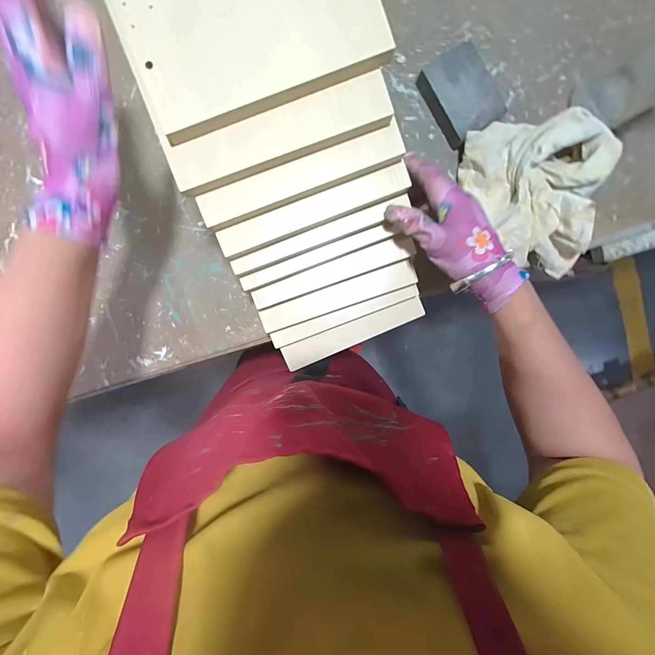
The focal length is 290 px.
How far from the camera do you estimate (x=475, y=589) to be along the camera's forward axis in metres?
0.15

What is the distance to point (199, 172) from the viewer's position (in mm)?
253

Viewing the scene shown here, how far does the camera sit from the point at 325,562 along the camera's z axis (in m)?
0.15

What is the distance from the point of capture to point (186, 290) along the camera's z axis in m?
0.40

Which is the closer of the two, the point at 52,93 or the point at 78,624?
the point at 78,624

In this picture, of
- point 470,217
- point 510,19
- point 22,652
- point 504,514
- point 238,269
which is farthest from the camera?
point 510,19

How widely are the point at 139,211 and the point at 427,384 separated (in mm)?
1269

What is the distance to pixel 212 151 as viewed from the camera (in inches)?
9.91

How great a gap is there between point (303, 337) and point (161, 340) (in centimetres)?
19.9

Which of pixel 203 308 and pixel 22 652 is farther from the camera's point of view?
pixel 203 308

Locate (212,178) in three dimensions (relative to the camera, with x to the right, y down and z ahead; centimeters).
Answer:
(-10.1, -13.1, 25.5)

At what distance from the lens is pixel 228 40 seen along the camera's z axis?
9.13 inches

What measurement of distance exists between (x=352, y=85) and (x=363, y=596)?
1.172 feet

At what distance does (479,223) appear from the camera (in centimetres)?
27.7

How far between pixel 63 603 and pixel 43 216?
24.0 centimetres

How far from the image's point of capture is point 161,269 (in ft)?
1.30

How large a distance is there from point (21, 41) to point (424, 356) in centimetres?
133.1

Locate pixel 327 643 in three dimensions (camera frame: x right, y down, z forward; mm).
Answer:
(0, 135, 124)

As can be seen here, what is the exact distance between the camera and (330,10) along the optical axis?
0.23 meters

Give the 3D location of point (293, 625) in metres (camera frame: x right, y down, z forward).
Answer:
(-0.015, 0.129, 0.126)

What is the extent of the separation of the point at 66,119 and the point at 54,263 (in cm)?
10.0

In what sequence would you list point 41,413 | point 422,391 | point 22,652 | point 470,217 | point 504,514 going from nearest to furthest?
point 22,652 < point 504,514 < point 41,413 < point 470,217 < point 422,391

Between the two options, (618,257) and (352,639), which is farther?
(618,257)
